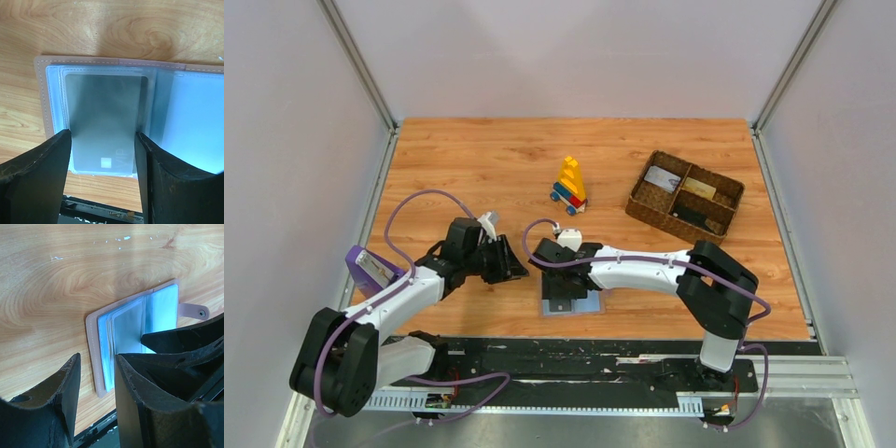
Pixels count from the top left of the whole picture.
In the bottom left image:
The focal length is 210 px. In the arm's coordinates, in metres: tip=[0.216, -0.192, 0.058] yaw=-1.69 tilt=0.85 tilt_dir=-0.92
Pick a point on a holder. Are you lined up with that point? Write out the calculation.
Holder: at (132, 325)
Going straight down, the gripper lands at: (60, 338)
Error right in the picture ≈ 0.087 m
Error up in the picture ≈ -0.002 m
Picture right, in the arm's axes = (cos(yaw), sin(yaw)) = (cos(-1.69), sin(-1.69)) = (-0.119, -0.993)
Picture up, in the arm's axes = (-sin(yaw), cos(yaw)) = (0.993, -0.119)
Move = error right × picture right + error up × picture up = 0.087 × (-0.119, -0.993) + (-0.002) × (0.993, -0.119) = (-0.012, -0.086) m
Target = tip + move = (0.216, -0.192) + (-0.012, -0.086) = (0.204, -0.278) m
Distance to move = √((-0.012)² + (-0.086)²) = 0.087 m
Lined up (within 0.02 m)? 0.087 ≥ 0.02, so no
